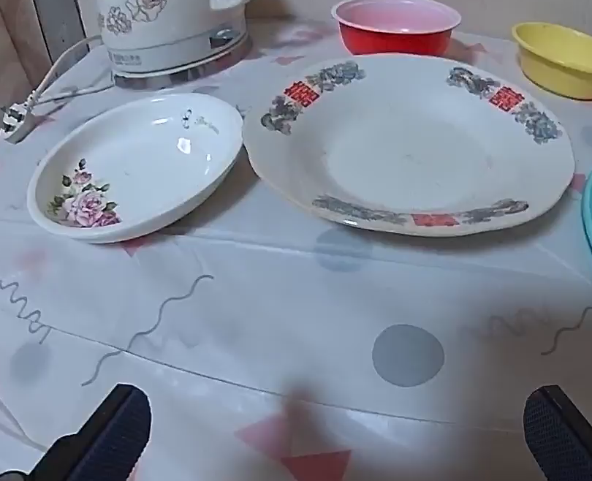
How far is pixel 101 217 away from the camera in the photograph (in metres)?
0.27

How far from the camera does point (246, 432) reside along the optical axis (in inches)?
6.61

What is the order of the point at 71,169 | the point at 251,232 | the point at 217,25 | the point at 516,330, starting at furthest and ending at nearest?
the point at 217,25
the point at 71,169
the point at 251,232
the point at 516,330

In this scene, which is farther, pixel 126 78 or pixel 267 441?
pixel 126 78

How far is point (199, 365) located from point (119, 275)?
0.08 metres

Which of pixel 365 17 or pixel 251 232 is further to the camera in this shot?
pixel 365 17

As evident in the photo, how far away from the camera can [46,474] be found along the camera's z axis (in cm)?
6.7

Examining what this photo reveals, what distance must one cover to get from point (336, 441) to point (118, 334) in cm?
11.7

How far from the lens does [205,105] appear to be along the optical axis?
0.31 meters

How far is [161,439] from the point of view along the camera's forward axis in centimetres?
16.8

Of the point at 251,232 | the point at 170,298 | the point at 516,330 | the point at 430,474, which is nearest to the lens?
the point at 430,474

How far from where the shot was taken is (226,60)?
40.9cm

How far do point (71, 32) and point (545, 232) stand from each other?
623 mm

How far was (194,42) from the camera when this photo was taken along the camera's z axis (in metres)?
0.38

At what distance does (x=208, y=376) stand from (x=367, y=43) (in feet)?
0.93

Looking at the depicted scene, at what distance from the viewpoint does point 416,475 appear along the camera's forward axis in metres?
0.15

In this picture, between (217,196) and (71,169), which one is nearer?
(217,196)

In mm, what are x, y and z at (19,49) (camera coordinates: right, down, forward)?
(-392, -266, 500)

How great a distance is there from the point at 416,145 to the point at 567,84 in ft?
0.58

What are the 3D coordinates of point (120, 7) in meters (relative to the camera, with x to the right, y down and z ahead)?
(-0.162, -0.208, 0.343)

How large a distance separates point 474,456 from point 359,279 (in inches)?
3.94

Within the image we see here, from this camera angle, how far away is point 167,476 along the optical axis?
0.514 feet

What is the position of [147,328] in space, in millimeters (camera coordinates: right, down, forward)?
(-73, 42, 208)
